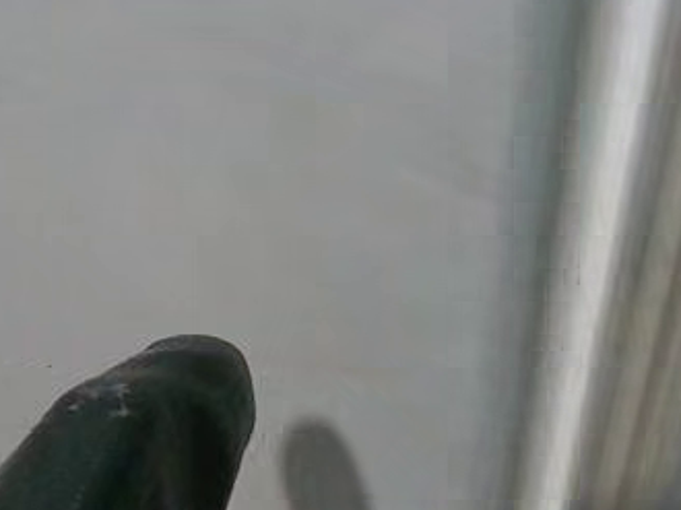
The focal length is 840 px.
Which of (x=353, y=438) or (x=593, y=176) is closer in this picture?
(x=593, y=176)

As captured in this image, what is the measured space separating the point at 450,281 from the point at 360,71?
3.3 centimetres

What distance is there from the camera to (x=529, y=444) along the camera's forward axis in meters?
0.12

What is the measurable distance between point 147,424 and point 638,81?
2.50 inches

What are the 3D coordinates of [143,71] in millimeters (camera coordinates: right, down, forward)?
(-28, -26, 130)

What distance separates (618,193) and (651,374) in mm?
25

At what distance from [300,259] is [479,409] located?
38 mm

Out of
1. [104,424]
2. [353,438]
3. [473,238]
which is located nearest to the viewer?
[104,424]

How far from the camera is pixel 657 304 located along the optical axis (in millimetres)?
101

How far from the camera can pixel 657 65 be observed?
91 millimetres

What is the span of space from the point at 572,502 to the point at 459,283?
0.121ft

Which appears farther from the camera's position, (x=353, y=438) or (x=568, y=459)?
(x=353, y=438)

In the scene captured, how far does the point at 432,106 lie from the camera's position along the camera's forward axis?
0.12 meters

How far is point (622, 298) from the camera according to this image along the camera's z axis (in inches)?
4.06

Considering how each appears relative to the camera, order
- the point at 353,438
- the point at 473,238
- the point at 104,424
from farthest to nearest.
the point at 353,438 → the point at 473,238 → the point at 104,424

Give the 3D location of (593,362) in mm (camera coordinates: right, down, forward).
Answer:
(34, 14, 109)

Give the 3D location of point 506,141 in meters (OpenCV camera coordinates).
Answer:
(0.023, -0.015, 0.115)

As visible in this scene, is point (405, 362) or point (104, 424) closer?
point (104, 424)

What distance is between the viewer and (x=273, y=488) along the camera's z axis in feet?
0.52

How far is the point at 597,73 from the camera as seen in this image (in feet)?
0.32

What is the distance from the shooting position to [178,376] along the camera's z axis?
8.3cm

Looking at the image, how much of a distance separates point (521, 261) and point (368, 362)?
0.03 metres

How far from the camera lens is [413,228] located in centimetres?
12.4
